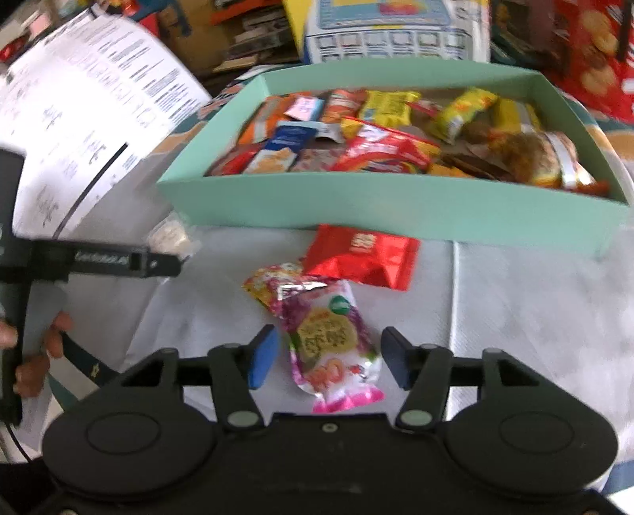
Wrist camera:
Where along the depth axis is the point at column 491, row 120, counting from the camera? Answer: From the viewpoint of this photo, the point at column 491, row 120 is 26.1 cm away.
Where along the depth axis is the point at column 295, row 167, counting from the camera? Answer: From the viewpoint of this photo, the point at column 295, row 167 is 26.3 cm away.
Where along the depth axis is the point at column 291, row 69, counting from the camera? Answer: From the viewpoint of this photo, the point at column 291, row 69 is 33.7 cm away.
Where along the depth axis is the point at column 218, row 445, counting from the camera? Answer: From the viewpoint of this photo, the point at column 218, row 445 is 4.6 cm away.
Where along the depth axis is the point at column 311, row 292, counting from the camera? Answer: From the viewpoint of this photo, the point at column 311, row 292 is 17.6 cm away.
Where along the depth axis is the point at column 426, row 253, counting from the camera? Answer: From the viewpoint of this photo, the point at column 426, row 253 is 19.8 cm away.
